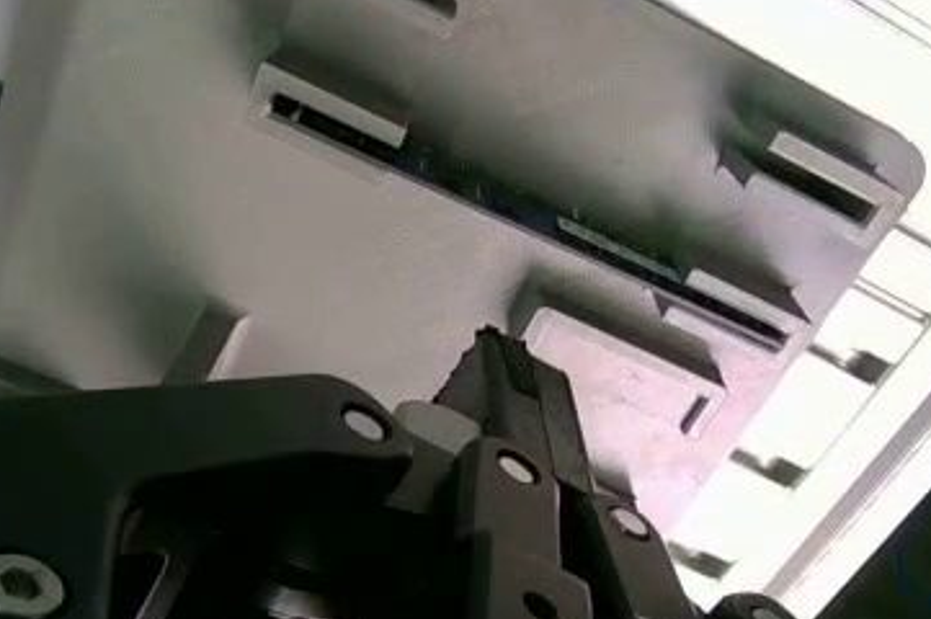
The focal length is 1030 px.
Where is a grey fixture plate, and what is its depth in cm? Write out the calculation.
Pixel: (156, 212)
Endpoints: (16, 72), (857, 271)
Apparent size = √((857 - 16)² + (271 - 72)²) = 864 px
Actual size ≈ 21.9 cm
Distance from the camera = focal length · actual size / apparent size = 1030 · 21.9 / 864 = 26.1 cm
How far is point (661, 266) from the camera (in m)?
0.26
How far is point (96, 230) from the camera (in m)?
0.27
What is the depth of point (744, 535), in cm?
32.0
